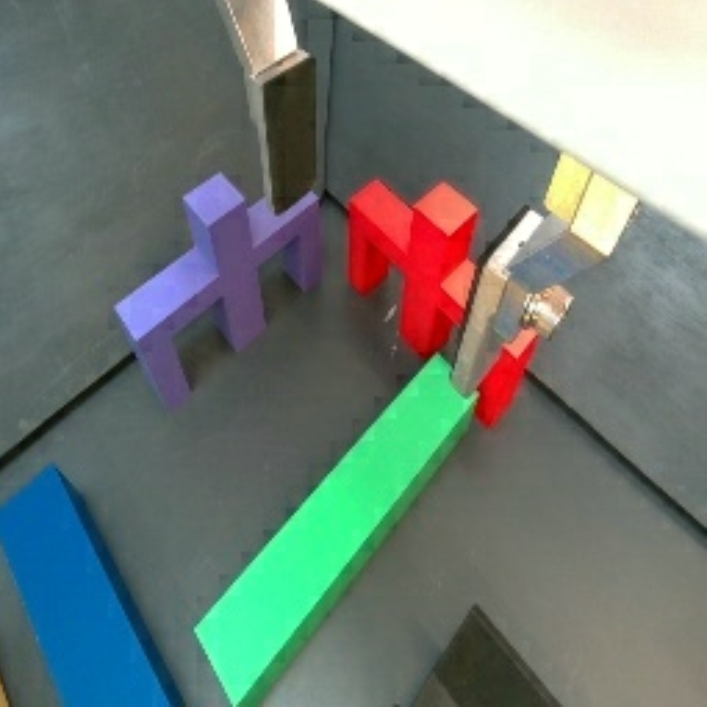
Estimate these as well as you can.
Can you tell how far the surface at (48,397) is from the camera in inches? 12.2
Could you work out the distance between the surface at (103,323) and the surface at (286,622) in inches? 8.9
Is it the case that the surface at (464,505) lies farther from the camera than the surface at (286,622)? Yes
